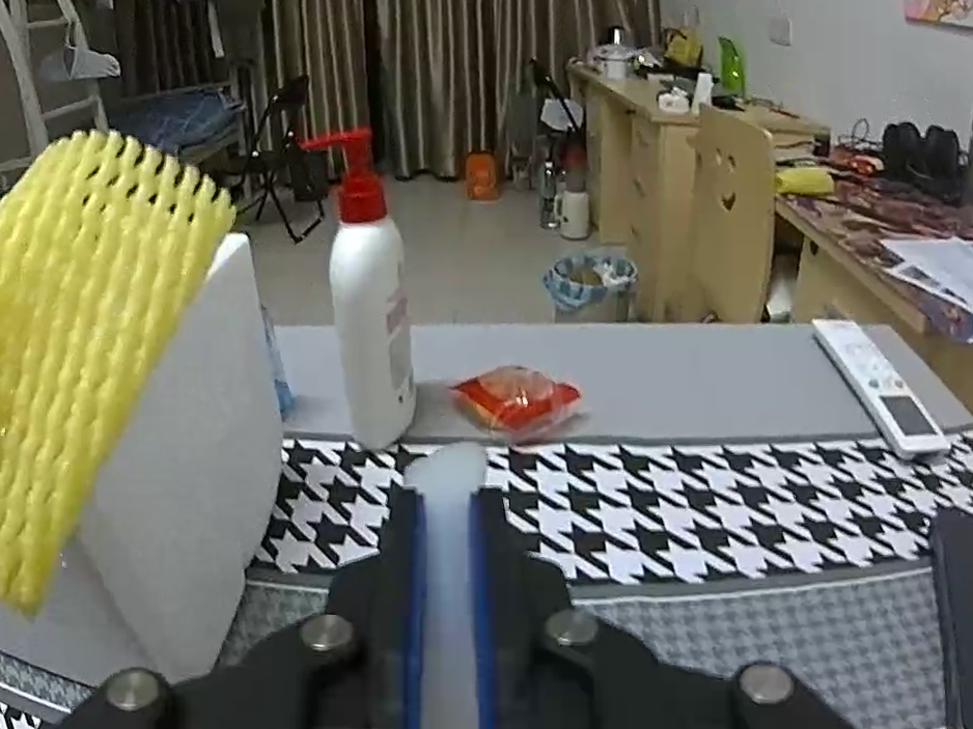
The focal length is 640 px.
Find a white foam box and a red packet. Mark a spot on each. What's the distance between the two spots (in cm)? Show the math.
White foam box: pixel (196, 466), depth ≈ 26.0 cm
Red packet: pixel (518, 398), depth ≈ 41.7 cm
Offset in the image plane ≈ 15.8 cm
Depth offset = 41.7 - 26.0 = 15.7 cm
Total distance = √(offset in the image plane² + depth offset²) = √(15.8² + 15.7²) = 22.3 cm
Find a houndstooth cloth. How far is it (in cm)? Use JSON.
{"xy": [704, 517], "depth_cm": 34.0}
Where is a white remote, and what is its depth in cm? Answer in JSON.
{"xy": [876, 383], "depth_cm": 40.8}
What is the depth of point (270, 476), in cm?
35.1
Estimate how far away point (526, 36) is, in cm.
342.5
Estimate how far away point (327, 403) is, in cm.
46.5
